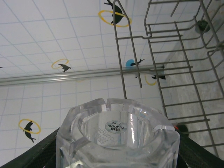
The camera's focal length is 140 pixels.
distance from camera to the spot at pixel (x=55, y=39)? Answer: Maybe 471mm.
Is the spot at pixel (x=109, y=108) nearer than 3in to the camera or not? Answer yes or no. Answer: no
